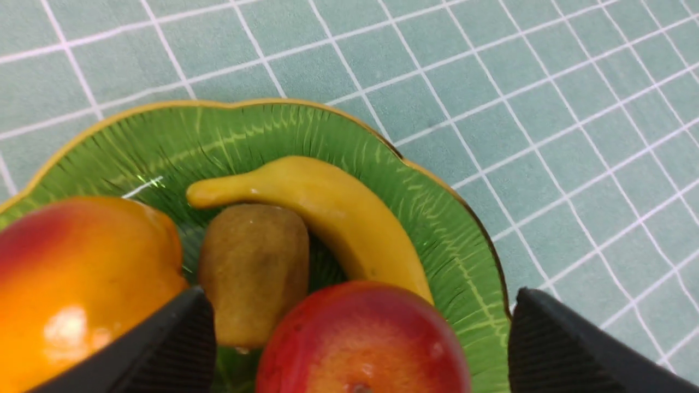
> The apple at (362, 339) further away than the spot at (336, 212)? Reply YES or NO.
NO.
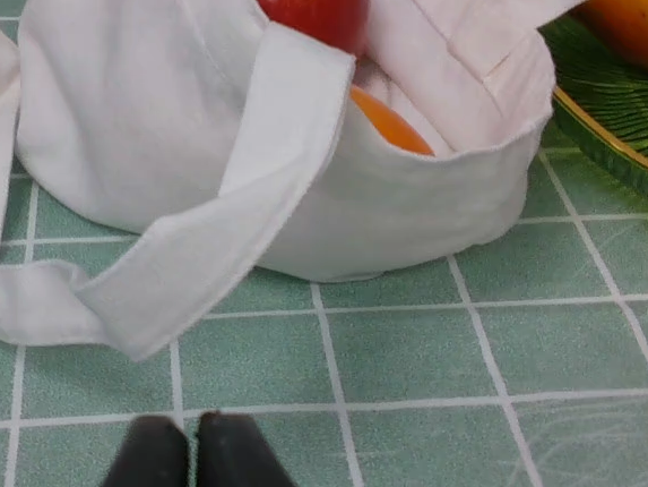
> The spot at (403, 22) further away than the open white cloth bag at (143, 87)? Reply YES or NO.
YES.
